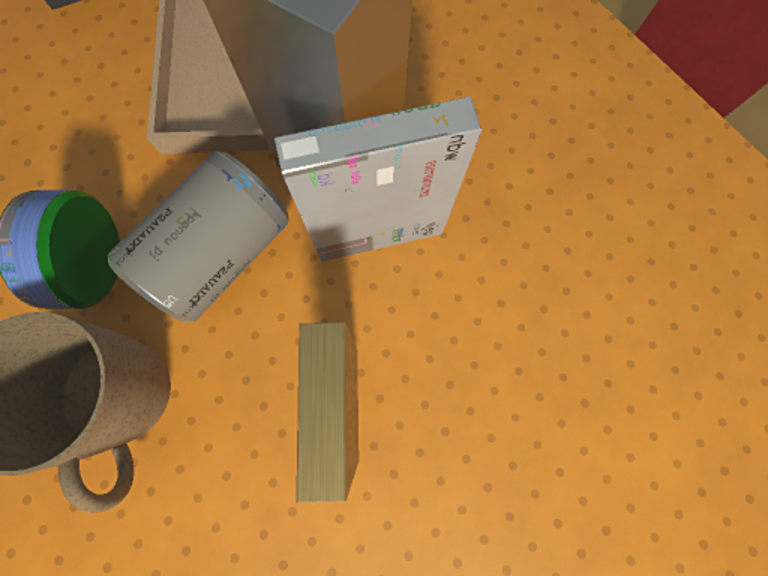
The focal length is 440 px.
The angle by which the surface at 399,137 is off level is 1°.
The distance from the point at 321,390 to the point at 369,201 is 121 millimeters.
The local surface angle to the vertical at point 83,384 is 90°.
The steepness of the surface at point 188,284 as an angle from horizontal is 51°.
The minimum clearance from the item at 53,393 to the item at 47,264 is 17 millimeters.
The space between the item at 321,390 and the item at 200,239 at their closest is 83 millimeters.
